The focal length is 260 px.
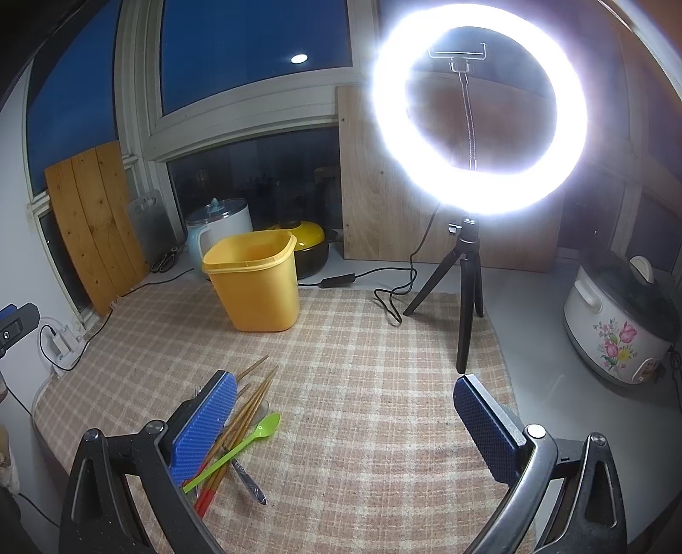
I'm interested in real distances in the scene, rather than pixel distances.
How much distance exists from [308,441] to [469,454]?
0.630 ft

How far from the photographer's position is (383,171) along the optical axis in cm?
51.0

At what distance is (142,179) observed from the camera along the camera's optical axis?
1.966ft

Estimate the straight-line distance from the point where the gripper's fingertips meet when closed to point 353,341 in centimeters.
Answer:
28.3

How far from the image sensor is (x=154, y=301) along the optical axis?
0.53 m

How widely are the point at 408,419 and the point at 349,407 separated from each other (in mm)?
76

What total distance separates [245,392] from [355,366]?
0.16m

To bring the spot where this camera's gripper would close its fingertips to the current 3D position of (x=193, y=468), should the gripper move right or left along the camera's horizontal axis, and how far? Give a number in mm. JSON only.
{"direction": "left", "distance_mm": 52}

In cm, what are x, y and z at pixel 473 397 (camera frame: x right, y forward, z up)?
(5.0, 8.7, -3.9)

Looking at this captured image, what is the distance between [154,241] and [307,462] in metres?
0.81

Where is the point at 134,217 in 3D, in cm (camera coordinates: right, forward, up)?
(-63.5, 58.3, 23.8)

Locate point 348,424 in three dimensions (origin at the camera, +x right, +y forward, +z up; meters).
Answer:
(0.006, 0.294, -0.157)

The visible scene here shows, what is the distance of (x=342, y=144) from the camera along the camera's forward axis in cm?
49.5

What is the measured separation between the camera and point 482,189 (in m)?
0.25

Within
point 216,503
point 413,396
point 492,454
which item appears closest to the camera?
point 492,454

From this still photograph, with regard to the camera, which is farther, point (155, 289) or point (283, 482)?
point (155, 289)

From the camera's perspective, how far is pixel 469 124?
0.22 meters

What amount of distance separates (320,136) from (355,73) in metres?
0.19

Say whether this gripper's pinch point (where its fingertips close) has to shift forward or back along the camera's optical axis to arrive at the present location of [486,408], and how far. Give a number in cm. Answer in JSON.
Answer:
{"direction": "back", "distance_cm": 5.0}

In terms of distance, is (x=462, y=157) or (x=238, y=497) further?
(x=462, y=157)

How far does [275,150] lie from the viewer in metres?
0.61

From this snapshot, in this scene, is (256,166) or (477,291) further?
(256,166)

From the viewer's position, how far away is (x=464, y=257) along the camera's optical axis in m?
0.32

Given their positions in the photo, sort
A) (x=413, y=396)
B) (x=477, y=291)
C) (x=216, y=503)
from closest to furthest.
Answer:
(x=216, y=503), (x=413, y=396), (x=477, y=291)

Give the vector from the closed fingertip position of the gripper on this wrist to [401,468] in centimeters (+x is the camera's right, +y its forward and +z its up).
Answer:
(6.3, 11.1, -15.5)

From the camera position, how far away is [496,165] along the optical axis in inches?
17.65

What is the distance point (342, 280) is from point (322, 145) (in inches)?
14.21
